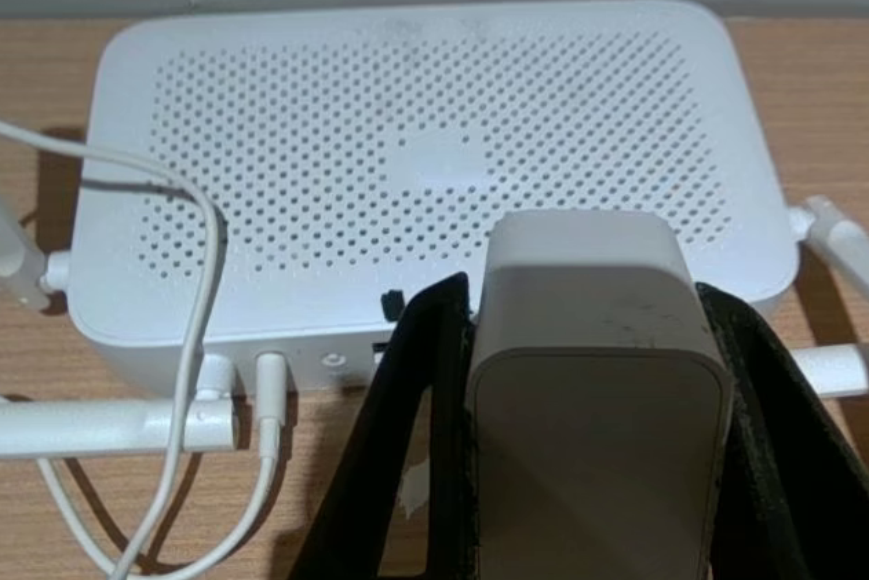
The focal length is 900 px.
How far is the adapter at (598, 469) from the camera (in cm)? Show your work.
True span ≈ 2.6 cm
Edges: (473, 469), (722, 469)
Span in pixels = 722 - 473 = 249 px
Distance = focal length × true span / span in pixels = 900 × 2.6 / 249 = 9.4 cm
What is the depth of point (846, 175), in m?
0.294
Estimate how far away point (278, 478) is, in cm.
23.6
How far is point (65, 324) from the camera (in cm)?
25.9
